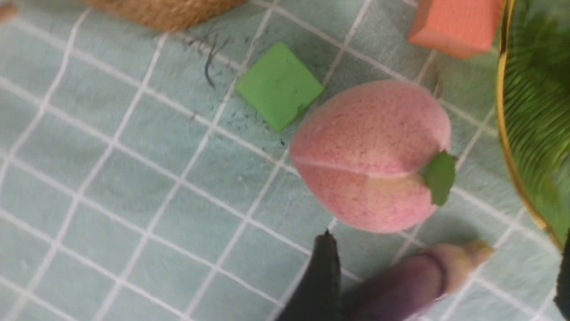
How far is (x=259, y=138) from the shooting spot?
0.813ft

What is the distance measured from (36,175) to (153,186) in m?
0.072

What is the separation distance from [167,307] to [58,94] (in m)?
0.148

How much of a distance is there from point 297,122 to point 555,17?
16.1 cm

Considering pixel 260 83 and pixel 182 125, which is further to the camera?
pixel 182 125

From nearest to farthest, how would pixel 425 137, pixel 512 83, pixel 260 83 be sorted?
pixel 425 137
pixel 260 83
pixel 512 83

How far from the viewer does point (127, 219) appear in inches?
9.98

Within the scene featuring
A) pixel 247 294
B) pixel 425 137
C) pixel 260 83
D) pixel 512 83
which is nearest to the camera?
pixel 425 137

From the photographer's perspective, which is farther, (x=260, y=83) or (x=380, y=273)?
(x=380, y=273)

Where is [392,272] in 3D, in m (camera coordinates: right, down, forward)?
(0.059, 0.062, 0.240)

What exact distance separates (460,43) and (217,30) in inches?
5.29

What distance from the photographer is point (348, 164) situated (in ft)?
0.607

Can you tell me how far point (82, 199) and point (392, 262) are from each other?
19.8 centimetres

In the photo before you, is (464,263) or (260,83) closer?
(260,83)

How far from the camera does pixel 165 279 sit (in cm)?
25.8

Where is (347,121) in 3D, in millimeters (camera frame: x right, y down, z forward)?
(25, -21, 186)

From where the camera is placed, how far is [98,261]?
0.258 meters

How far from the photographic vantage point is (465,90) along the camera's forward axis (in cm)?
24.2

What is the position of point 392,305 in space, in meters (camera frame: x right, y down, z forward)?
(0.056, 0.077, 0.228)

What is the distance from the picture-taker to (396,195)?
181mm

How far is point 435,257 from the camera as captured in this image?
0.237m

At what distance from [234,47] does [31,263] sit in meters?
0.188

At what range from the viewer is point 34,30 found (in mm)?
240
